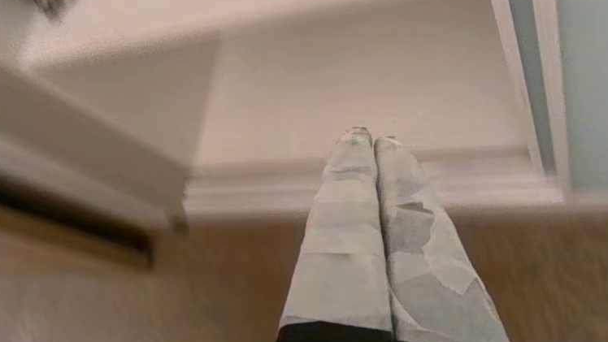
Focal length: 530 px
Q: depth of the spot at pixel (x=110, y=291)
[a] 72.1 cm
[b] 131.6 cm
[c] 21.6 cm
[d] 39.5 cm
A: b
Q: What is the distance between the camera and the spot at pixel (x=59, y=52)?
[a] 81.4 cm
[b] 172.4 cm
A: a
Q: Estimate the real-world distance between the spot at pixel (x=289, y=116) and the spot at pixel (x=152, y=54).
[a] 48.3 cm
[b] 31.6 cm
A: b
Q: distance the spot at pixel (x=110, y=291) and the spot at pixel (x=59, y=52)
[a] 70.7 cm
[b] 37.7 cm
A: a
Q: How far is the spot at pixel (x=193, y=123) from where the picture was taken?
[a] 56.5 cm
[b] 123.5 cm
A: b
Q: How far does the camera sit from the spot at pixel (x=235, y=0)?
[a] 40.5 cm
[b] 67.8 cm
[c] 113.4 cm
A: b
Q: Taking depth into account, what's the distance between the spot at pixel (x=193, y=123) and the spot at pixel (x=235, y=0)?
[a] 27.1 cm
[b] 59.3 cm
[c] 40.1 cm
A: b
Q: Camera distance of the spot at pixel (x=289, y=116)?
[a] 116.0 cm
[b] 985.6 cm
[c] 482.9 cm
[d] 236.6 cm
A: a
